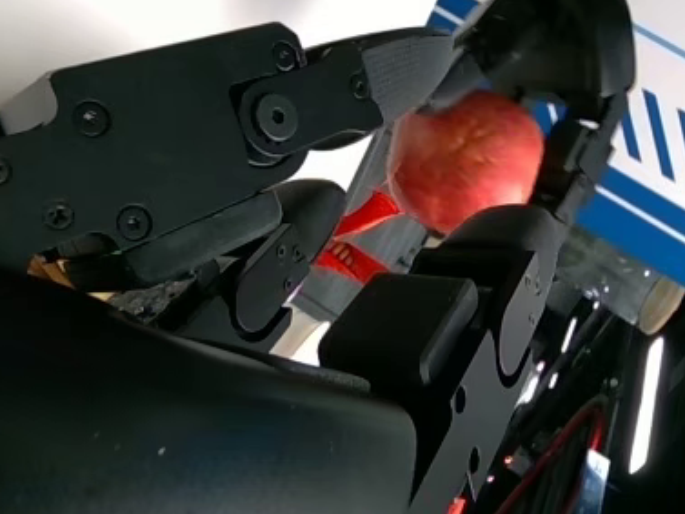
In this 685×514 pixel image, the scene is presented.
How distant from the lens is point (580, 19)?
0.328 m

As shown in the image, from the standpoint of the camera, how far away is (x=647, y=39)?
0.831 meters

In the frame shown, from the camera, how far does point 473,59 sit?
32.8cm

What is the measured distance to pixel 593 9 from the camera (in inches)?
12.80

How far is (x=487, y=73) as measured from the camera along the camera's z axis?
1.100 feet
